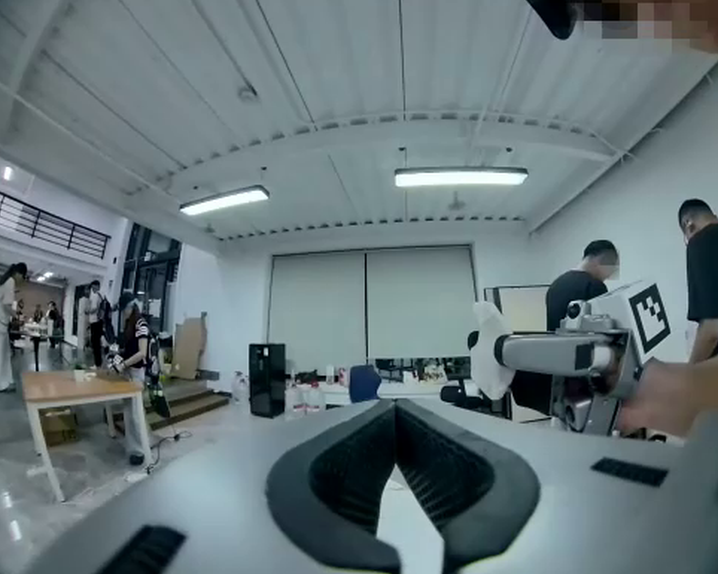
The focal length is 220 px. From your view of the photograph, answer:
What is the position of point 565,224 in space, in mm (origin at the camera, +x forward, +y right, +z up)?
(2256, 2767, 884)

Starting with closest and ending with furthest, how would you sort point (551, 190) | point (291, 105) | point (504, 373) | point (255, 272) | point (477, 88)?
point (504, 373), point (477, 88), point (291, 105), point (551, 190), point (255, 272)

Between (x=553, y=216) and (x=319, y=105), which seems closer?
(x=319, y=105)

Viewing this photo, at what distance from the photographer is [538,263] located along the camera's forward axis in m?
2.974

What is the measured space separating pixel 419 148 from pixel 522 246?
8.222 feet

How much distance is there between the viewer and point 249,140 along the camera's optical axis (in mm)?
1834

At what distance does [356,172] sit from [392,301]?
6.711 feet

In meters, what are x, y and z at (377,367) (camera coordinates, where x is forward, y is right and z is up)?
(3.528, 0.283, -1.310)

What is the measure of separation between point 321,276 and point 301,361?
148.6cm

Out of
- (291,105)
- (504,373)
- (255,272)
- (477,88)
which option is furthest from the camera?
(255,272)

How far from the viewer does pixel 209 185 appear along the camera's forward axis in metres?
2.442

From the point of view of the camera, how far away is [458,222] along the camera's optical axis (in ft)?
11.104

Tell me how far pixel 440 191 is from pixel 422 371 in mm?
2693

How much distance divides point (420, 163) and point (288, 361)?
140.31 inches

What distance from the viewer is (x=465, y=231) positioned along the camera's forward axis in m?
3.337

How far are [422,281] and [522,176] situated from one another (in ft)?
7.221

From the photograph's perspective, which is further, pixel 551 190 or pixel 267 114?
pixel 551 190

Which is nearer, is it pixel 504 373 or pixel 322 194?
pixel 504 373

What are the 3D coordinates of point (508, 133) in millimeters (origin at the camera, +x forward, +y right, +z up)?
(1419, 1206, 1311)

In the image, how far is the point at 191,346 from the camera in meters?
3.858

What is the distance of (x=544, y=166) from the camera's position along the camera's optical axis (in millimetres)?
1785

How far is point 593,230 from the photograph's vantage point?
5.738 feet

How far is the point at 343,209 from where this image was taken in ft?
10.442
